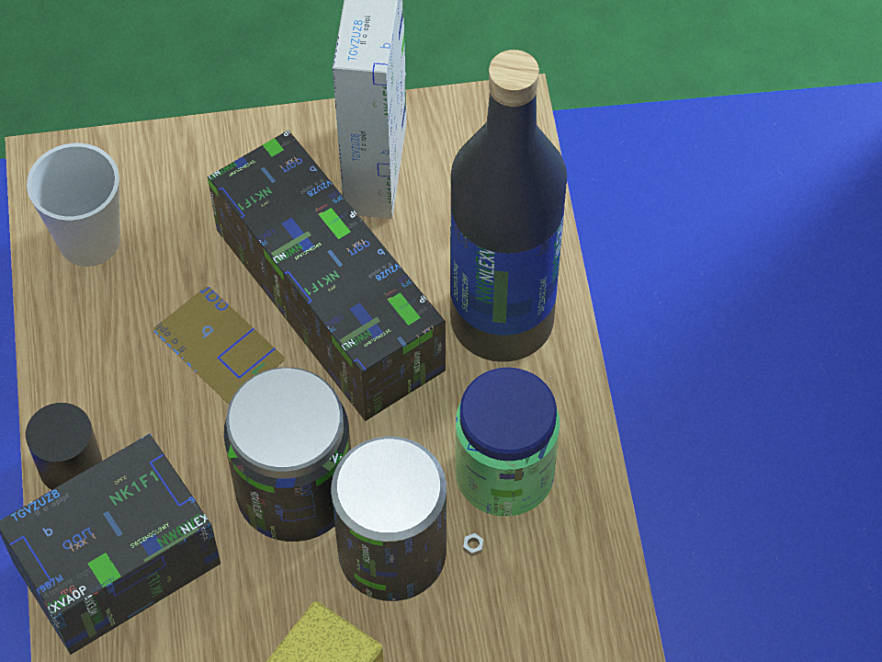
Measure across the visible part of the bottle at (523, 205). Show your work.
Real size ≈ 7.4 cm
Endpoints: (450, 204), (564, 207)
Size in pixels = √((564 − 450)² + (207 − 204)²) = 114 px
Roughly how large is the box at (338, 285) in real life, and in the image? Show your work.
Real size ≈ 20.9 cm
Endpoints: (239, 158), (418, 387)
Size in pixels = √((418 − 239)² + (387 − 158)²) = 291 px
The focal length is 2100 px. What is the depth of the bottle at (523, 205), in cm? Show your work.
Depth = focal length × real size / size in pixels = 2100 × 7.4 / 114 = 136.3 cm
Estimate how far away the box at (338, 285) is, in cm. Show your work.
Depth = focal length × real size / size in pixels = 2100 × 20.9 / 291 = 150.8 cm
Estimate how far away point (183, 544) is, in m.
1.377
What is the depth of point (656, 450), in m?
1.480
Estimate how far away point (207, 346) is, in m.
1.520
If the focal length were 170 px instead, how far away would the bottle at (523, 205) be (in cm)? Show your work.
Depth = focal length × real size / size in pixels = 170 × 7.4 / 114 = 11.0 cm
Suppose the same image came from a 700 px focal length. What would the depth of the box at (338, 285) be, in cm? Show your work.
Depth = focal length × real size / size in pixels = 700 × 20.9 / 291 = 50.3 cm
